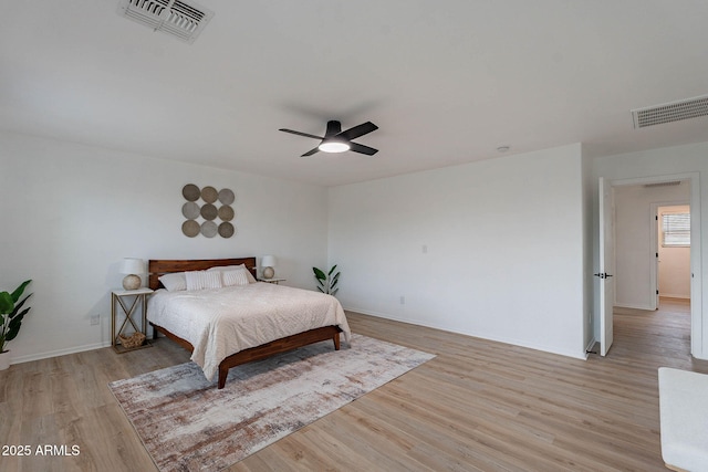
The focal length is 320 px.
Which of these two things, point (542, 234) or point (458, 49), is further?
point (542, 234)

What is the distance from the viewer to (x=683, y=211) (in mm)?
7605

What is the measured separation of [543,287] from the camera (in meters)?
4.09

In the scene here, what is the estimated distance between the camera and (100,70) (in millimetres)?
2268

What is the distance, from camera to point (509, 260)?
4395 mm

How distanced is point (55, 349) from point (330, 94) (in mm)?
4463

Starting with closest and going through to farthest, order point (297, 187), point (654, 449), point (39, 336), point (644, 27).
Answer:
point (644, 27)
point (654, 449)
point (39, 336)
point (297, 187)

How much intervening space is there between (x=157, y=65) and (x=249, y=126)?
1.16m

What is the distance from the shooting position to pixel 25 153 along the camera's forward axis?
3.73 m

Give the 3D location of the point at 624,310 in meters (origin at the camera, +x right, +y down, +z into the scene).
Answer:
(5.53, 1.51, 6.49)

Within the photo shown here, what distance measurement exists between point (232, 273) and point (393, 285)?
2771 mm

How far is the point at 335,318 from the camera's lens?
403 centimetres

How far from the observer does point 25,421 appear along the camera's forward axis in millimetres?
2418

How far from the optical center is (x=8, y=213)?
3.64 metres

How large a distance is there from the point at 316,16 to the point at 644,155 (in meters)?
4.70

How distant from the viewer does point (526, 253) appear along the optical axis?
167 inches

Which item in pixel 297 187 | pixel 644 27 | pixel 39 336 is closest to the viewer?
pixel 644 27

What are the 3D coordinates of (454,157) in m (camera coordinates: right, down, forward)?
(1.42, -1.12, 4.51)

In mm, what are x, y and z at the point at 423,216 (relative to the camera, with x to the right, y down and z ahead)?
(1175, -338, 5395)

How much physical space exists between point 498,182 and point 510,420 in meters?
3.11

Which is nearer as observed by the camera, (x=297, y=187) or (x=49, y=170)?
(x=49, y=170)

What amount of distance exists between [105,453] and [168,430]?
1.21 ft
